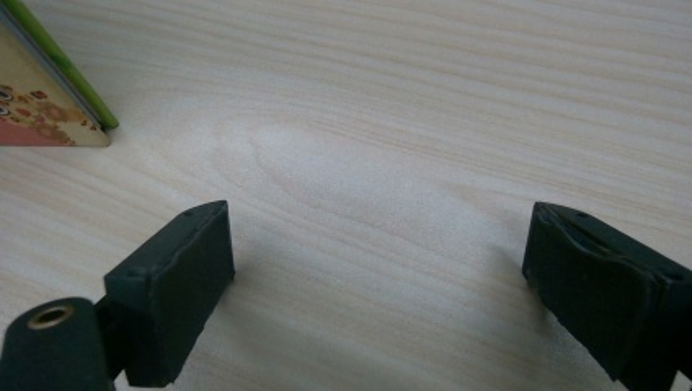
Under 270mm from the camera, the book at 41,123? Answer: Yep.
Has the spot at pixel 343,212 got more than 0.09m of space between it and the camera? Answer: Yep.
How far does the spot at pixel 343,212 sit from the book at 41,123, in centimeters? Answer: 10.2cm.
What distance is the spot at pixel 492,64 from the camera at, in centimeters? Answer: 14.1cm.
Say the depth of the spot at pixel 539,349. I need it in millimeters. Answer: 92mm.
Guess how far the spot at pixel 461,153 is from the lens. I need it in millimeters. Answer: 121mm.
